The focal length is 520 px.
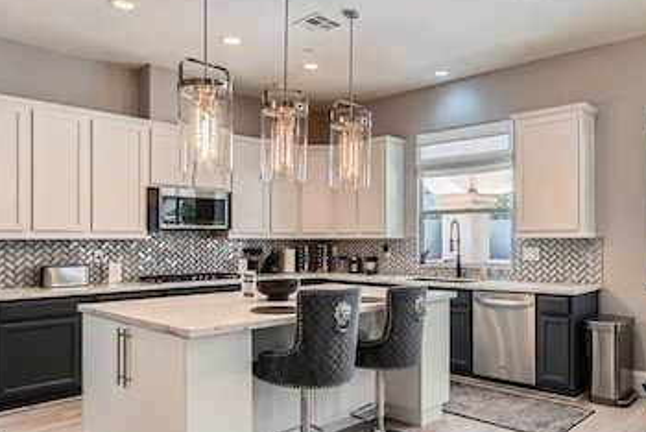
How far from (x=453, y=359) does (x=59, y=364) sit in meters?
3.35

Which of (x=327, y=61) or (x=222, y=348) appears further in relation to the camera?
(x=327, y=61)

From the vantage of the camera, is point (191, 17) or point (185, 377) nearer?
point (185, 377)

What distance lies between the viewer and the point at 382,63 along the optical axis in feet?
16.9

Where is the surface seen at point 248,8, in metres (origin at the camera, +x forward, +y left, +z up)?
(4.01, 0.53, 1.54)

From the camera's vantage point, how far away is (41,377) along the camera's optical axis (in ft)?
13.9

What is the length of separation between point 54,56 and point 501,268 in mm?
4671

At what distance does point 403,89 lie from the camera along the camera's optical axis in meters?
6.04

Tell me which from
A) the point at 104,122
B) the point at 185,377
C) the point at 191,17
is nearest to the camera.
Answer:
the point at 185,377

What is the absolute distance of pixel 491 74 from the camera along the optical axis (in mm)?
5274

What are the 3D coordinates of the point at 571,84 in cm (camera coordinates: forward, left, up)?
(466, -232, 122)

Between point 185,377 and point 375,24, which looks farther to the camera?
point 375,24

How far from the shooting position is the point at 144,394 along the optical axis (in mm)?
2635

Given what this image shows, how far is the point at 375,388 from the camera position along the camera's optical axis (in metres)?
3.45

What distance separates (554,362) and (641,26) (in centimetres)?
283

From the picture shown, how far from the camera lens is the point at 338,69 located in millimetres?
5402

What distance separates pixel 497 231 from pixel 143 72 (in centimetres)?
393

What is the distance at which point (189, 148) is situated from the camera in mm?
2959

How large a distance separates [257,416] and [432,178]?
3652mm

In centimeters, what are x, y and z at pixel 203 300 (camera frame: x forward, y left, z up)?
(345, 75, -55)

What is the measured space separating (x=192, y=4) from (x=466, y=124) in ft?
9.68

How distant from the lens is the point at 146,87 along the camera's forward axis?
17.7 feet

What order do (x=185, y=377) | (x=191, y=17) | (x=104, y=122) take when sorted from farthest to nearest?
(x=104, y=122) > (x=191, y=17) > (x=185, y=377)
